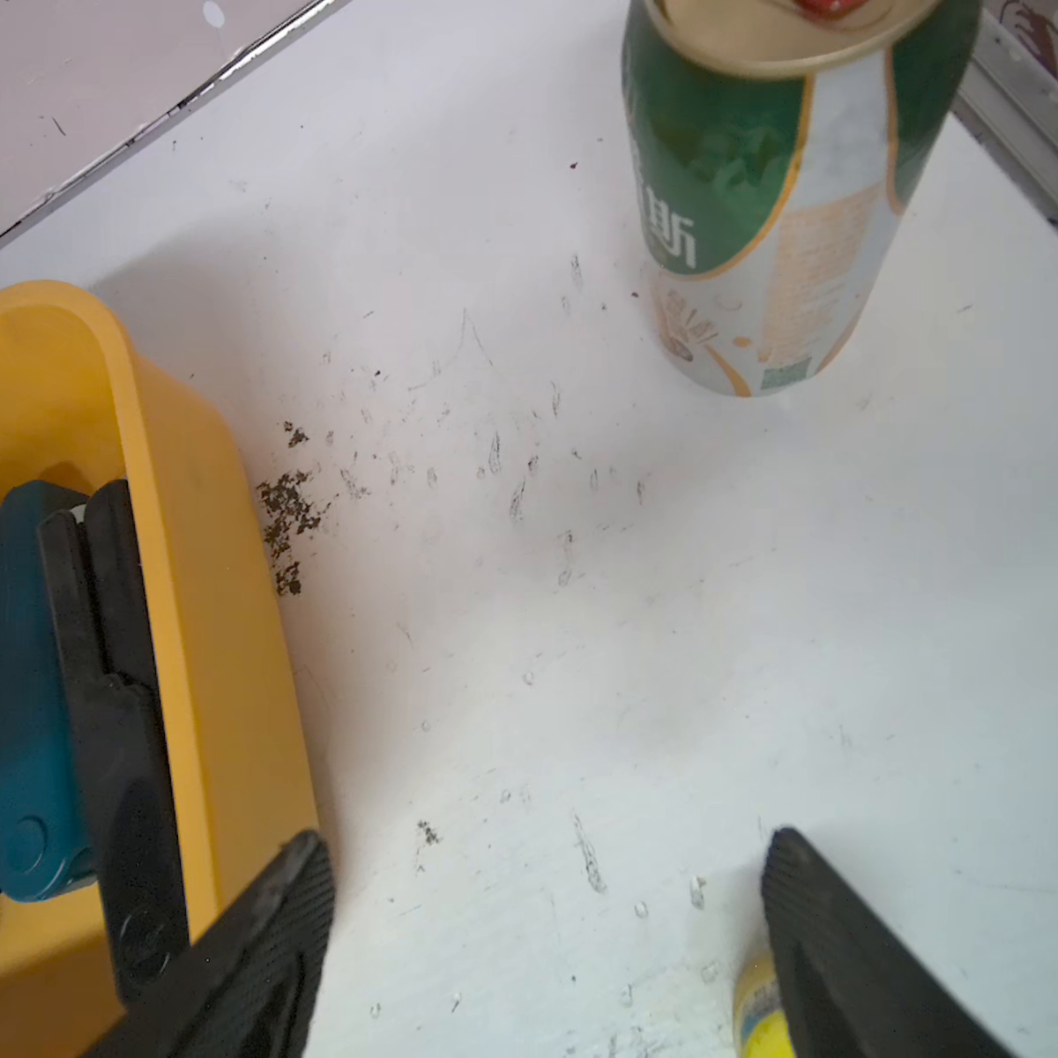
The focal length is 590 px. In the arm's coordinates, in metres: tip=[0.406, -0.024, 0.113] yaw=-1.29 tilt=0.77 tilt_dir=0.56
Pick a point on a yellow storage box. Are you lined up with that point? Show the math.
Yellow storage box: pixel (19, 394)
Where the gripper would land if lowered straight down: (634, 781)
Offset right in the image ≈ -0.215 m
Offset up in the image ≈ 0.122 m
Image right, in the arm's axes = (cos(yaw), sin(yaw)) = (cos(-1.29), sin(-1.29)) = (0.277, -0.961)
Image up, in the arm's axes = (-sin(yaw), cos(yaw)) = (0.961, 0.277)
Move = offset right × image right + offset up × image up = -0.215 × (0.277, -0.961) + 0.122 × (0.961, 0.277) = (0.058, 0.240) m
Goal = tip + move = (0.406, -0.024) + (0.058, 0.240) = (0.464, 0.216) m
Length of the move = √(0.058² + 0.240²) = 0.247 m
Lined up (within 0.02 m)? 0.247 ≥ 0.02, so no
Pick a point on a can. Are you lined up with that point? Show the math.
Can: pixel (784, 104)
Where the gripper would land if lowered straight down: (634, 781)
Offset right in the image ≈ 0.044 m
Offset up in the image ≈ 0.113 m
Image right, in the arm's axes = (cos(yaw), sin(yaw)) = (cos(-1.29), sin(-1.29)) = (0.277, -0.961)
Image up, in the arm's axes = (-sin(yaw), cos(yaw)) = (0.961, 0.277)
Move = offset right × image right + offset up × image up = 0.044 × (0.277, -0.961) + 0.113 × (0.961, 0.277) = (0.121, -0.011) m
Goal = tip + move = (0.406, -0.024) + (0.121, -0.011) = (0.527, -0.035) m
Length of the move = √(0.121² + (-0.011)²) = 0.121 m
Lined up (within 0.02 m)? 0.121 ≥ 0.02, so no
